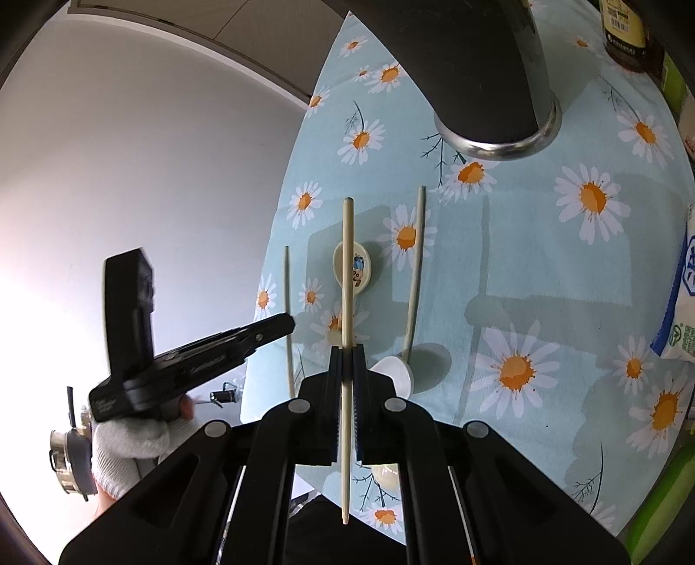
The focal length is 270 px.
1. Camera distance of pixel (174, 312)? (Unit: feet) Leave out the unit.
3.8
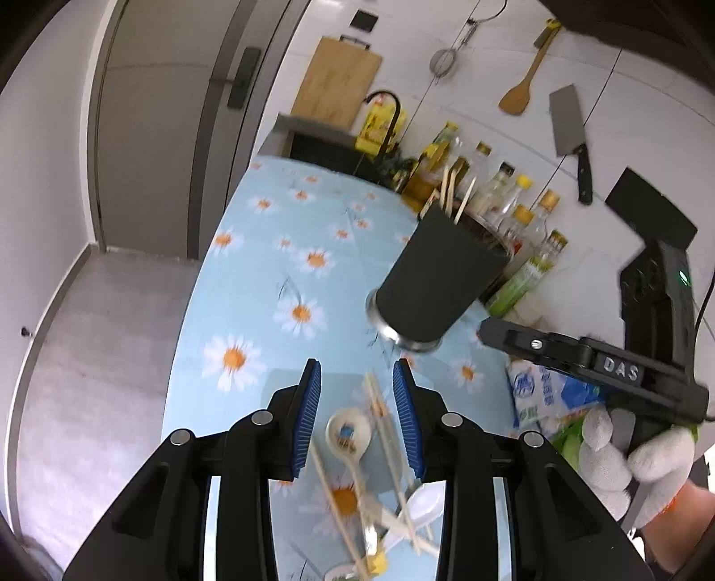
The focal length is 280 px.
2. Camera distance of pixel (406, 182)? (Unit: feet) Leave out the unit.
2.5
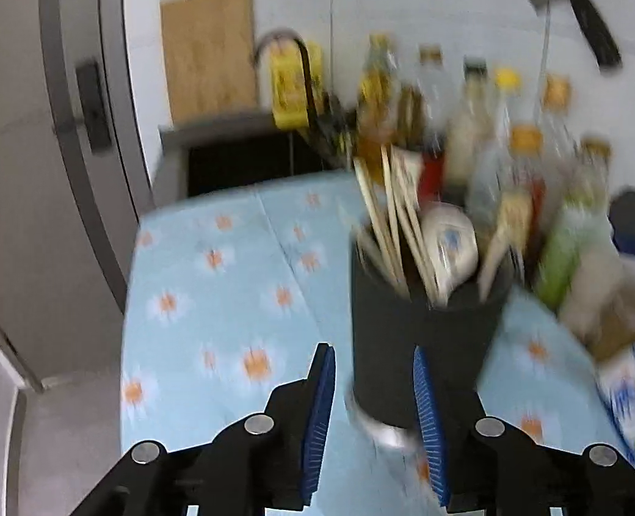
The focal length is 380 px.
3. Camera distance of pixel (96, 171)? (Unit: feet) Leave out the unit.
3.3
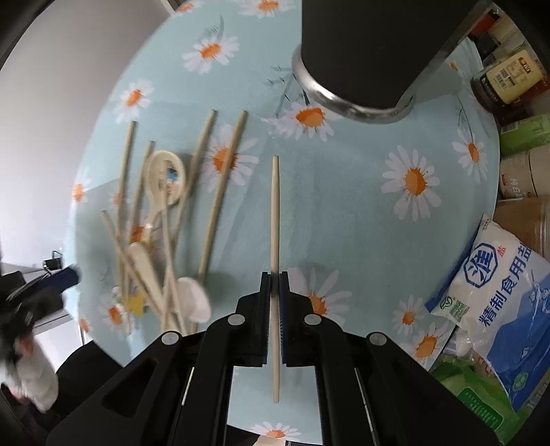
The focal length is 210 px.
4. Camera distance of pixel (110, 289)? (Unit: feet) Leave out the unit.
0.6
